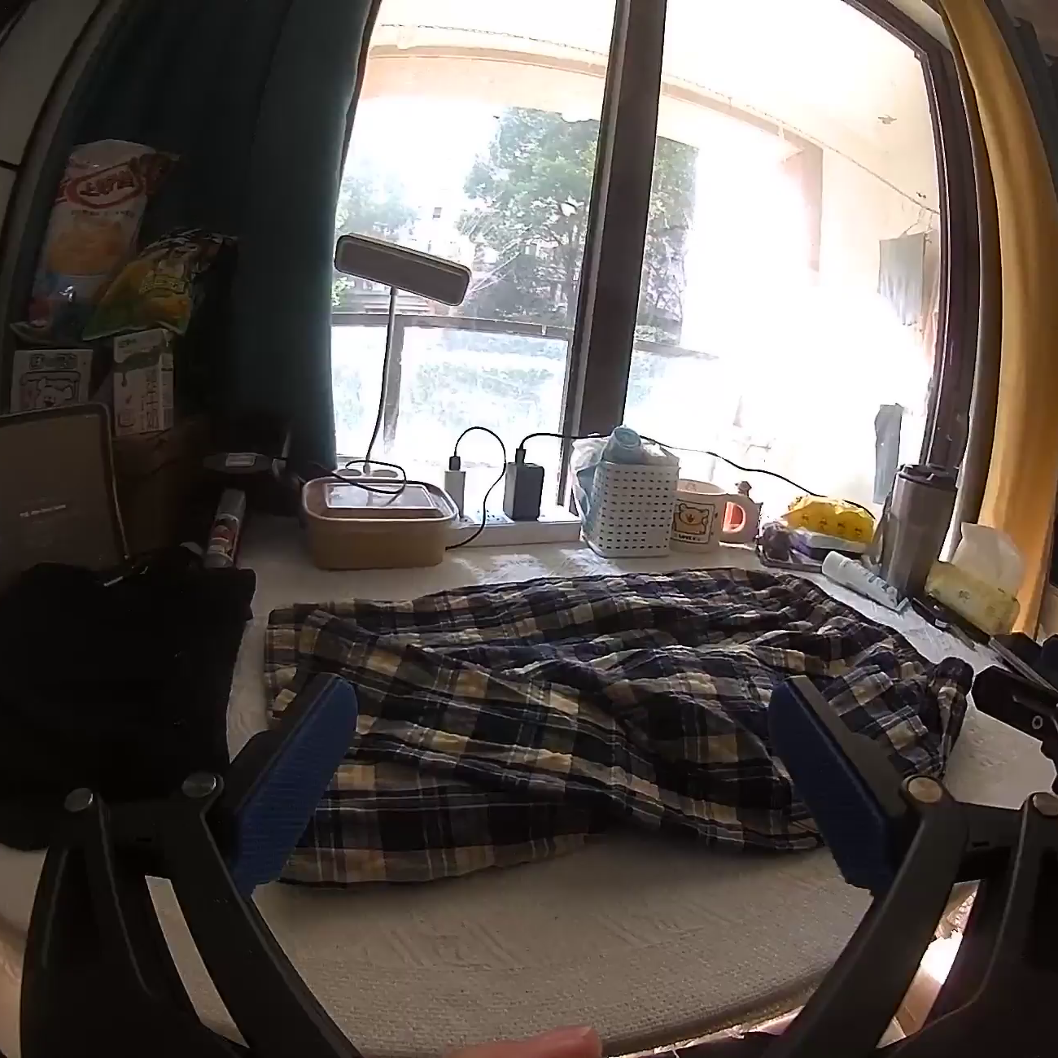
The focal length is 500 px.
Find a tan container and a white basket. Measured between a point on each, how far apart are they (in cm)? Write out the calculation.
Tan container: pixel (357, 526), depth: about 45.8 cm
White basket: pixel (633, 497), depth: about 58.9 cm
Gap across the image: about 28.5 cm
Depth gap = 58.9 - 45.8 = 13.1 cm
Total distance = sqrt(gap across the image^2 + depth gap^2) = sqrt(28.5^2 + 13.1^2) = 31.4 cm
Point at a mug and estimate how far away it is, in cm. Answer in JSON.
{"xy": [710, 516], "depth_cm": 63.9}
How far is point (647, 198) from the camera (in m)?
0.606
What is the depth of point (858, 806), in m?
0.067
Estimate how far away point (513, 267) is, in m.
0.687
